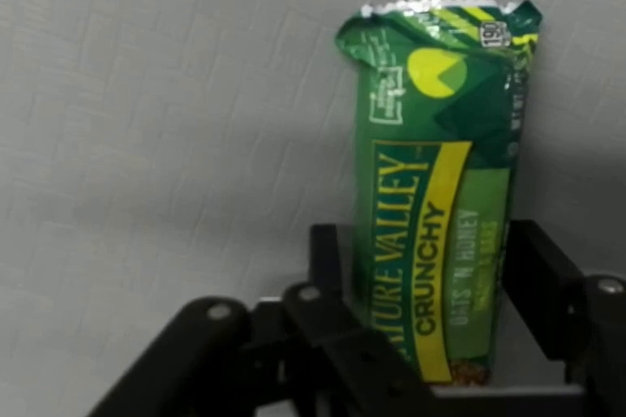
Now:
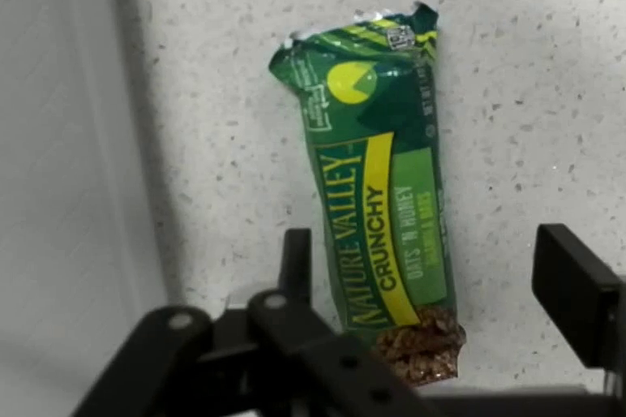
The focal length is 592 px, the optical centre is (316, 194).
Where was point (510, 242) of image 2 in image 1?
out of view
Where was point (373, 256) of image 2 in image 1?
moved
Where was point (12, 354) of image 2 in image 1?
out of view
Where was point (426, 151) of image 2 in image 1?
moved
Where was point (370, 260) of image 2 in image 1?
moved
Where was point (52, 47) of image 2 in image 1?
out of view
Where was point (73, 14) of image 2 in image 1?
out of view
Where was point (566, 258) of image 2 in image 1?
on the gripper
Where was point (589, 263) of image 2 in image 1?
on the gripper
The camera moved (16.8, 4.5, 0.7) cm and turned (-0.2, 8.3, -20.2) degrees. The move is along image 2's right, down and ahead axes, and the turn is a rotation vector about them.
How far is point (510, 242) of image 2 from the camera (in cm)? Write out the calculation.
Match in image 1: out of view, so can't triangulate
Estimated depth ≈ 21.7 cm
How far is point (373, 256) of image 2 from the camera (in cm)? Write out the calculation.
Match in image 1: it moved, so can't triangulate
Estimated depth ≈ 18.3 cm
